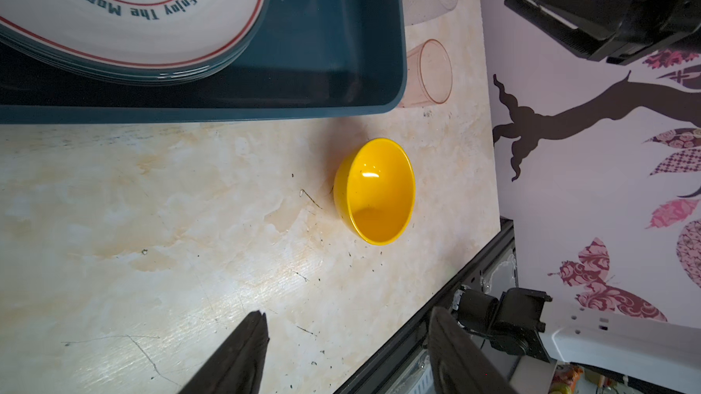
Question: From the wrist cam's point of view, where is the frosted cup seen at (428, 62) relative to the gripper's aim, horizontally and vertically? Use a full sentence.
Answer: For a straight-on approach to the frosted cup seen at (428, 62), shift the end effector 104 mm right and 63 mm up.

Question: Determine if the end effector, advanced 160 mm along its pointing direction, would still be short of the frosted cup seen at (428, 62). (Y/N)
Answer: Y.

